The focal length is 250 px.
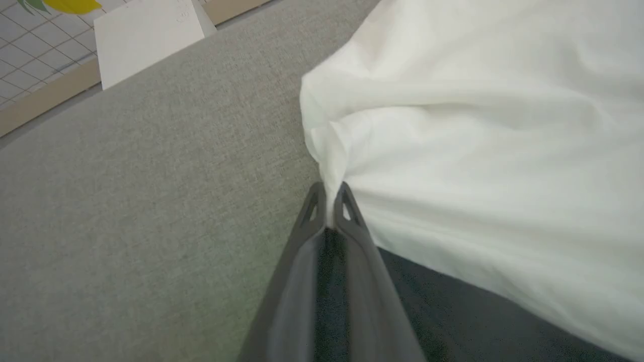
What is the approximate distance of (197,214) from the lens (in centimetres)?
13.4

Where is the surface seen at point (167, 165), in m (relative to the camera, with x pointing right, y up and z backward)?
(-0.092, 0.004, -0.147)

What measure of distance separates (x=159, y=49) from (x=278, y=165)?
0.468 m

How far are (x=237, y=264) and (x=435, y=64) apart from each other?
0.157 m

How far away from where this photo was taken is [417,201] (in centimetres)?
11.2

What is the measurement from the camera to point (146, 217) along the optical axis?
0.453 feet

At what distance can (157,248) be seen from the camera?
13.1cm

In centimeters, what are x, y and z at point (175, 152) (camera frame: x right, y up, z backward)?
(-8.7, 1.2, -14.9)

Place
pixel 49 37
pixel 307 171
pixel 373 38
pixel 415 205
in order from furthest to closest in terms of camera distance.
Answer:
pixel 49 37 > pixel 373 38 > pixel 307 171 > pixel 415 205

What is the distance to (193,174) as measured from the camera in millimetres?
142

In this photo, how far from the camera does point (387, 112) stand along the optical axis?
0.130m

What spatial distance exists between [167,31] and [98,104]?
38.7cm

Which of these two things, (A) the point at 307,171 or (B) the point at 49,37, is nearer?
(A) the point at 307,171

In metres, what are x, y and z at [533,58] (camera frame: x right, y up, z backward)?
(0.120, 0.064, -0.134)

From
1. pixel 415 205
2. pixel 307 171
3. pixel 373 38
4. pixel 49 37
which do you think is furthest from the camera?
pixel 49 37

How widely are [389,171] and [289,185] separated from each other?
0.051 m

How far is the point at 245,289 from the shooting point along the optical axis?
11.9 centimetres

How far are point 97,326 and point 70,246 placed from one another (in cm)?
5.2

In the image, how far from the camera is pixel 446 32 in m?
0.154

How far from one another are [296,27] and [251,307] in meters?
0.171

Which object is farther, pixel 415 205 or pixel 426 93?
pixel 426 93

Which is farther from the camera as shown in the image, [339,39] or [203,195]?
[339,39]

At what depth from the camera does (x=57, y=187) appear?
0.157 metres
